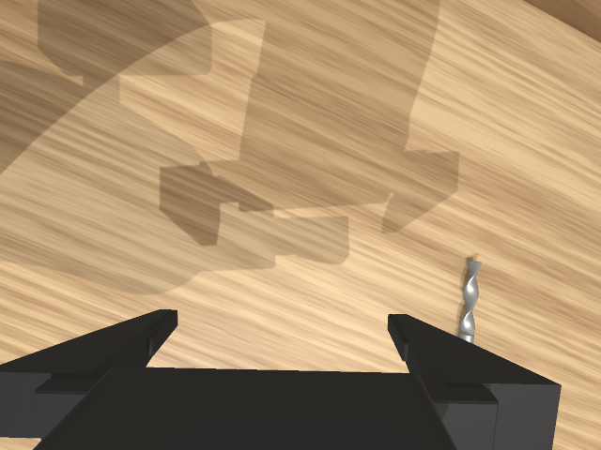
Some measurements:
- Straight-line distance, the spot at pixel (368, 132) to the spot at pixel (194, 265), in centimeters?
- 12.1 cm
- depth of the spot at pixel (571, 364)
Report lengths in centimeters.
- 22.0 cm
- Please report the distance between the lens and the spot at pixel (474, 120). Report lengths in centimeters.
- 20.9 cm
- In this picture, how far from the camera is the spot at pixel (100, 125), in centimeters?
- 18.8 cm
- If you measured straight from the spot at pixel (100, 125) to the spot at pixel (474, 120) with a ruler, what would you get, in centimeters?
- 20.7 cm
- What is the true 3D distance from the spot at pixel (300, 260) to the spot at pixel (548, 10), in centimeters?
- 20.9 cm
